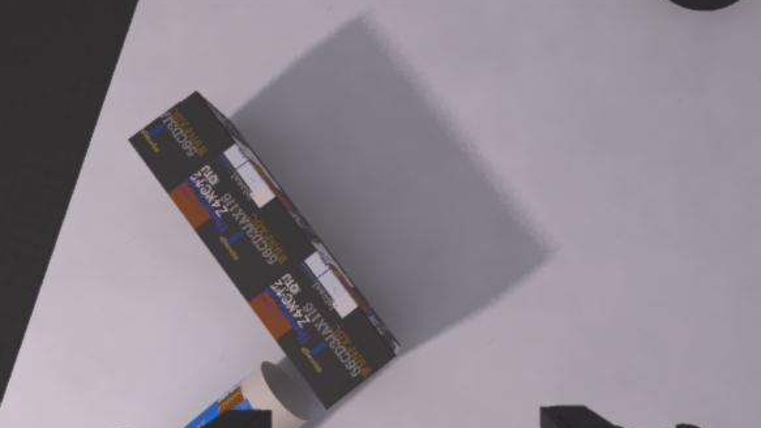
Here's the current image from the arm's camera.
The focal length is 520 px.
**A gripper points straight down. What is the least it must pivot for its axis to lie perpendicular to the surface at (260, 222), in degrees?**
0

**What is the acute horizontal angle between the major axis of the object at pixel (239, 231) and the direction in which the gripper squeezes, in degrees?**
53

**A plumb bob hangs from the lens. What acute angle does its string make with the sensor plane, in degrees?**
81

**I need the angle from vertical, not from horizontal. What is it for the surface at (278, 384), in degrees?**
0

